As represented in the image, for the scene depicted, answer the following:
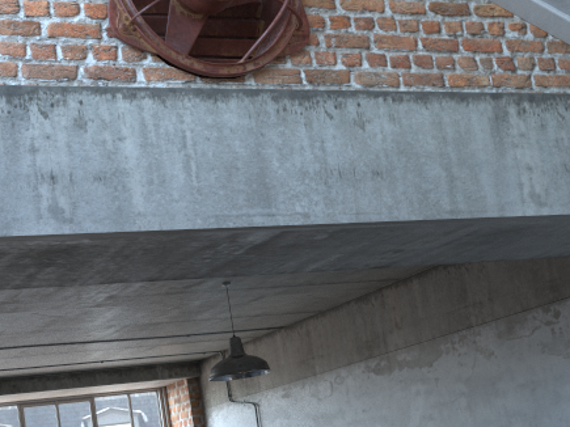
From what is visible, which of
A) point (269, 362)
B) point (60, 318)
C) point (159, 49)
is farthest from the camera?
point (269, 362)

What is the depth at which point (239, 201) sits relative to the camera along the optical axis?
5320mm

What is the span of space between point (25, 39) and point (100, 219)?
2.93 feet

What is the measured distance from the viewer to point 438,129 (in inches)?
236

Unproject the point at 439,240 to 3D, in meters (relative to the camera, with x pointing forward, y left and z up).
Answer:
(6.38, -0.82, -0.15)

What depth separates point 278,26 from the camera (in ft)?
19.3

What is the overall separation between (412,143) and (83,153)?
173 cm

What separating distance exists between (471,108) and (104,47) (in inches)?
76.9

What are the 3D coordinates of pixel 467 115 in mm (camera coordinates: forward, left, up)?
(6103, -916, 489)

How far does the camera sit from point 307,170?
5547mm

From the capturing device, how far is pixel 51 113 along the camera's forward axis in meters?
4.99

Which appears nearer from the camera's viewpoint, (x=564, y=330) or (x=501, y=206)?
(x=501, y=206)

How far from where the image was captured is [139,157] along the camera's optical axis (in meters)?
5.14

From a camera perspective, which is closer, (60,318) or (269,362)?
(60,318)

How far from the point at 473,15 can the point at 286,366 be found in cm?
646

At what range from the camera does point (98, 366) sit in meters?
13.2

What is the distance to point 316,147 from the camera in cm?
561

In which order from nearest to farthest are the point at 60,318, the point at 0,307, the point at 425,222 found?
the point at 425,222
the point at 0,307
the point at 60,318

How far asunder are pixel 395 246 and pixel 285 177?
1118 mm

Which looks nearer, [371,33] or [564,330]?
[371,33]

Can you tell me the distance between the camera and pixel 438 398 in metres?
10.0

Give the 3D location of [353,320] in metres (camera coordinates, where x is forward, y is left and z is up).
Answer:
(11.15, -0.64, -1.02)

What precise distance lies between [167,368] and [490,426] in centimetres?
539
